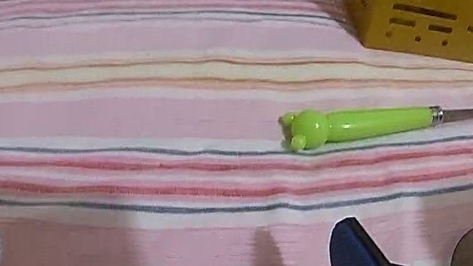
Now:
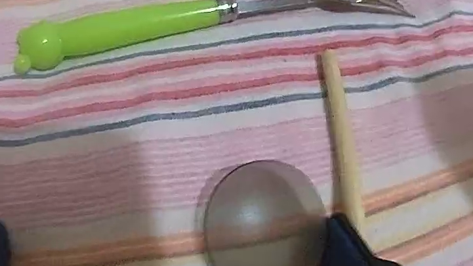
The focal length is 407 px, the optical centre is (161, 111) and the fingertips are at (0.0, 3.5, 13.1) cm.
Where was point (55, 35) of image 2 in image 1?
[324, 123]
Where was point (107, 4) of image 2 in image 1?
[346, 101]
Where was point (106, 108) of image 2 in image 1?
[365, 185]
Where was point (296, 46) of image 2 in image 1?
out of view
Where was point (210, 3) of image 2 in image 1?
[427, 110]
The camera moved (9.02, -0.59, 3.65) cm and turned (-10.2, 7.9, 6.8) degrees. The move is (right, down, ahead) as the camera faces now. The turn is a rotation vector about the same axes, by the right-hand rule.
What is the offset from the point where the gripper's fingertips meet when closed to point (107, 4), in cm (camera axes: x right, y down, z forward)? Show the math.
Match in image 1: (346, 101)
Lens distortion: too large to triangulate
Depth ~ 17.1 cm
Right of the camera ~ -2.4 cm
Down from the camera ~ -4.6 cm
Offset = (right, down, depth) - fingertips = (-2.4, -4.6, 17.1) - (0.0, 3.5, 13.1) = (-2.4, -8.1, 4.0) cm
Between the fingers? no
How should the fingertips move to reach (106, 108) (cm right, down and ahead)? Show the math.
Match in image 1: (365, 185)
Lens distortion: too large to triangulate
Depth ~ 14.0 cm
Right of the camera = (x - centre x) * depth / focal length = (106 - 161) * 14.0 / 407 = -1.9 cm
Down from the camera = (y - centre y) * depth / focal length = (108 - 111) * 14.0 / 407 = -0.1 cm
Offset = (right, down, depth) - fingertips = (-1.9, -0.1, 14.0) - (0.0, 3.5, 13.1) = (-1.9, -3.6, 0.9) cm
Between the fingers? no
